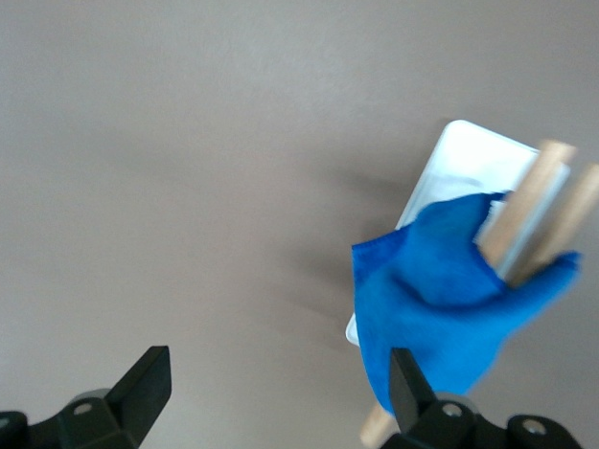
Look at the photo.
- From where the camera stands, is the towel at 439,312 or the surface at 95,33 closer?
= towel at 439,312
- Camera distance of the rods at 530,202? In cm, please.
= 21.0
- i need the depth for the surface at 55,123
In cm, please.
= 40.6
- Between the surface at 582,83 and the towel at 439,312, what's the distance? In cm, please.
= 23.8
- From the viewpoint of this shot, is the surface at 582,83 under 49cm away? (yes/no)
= yes
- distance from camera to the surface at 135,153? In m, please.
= 0.397
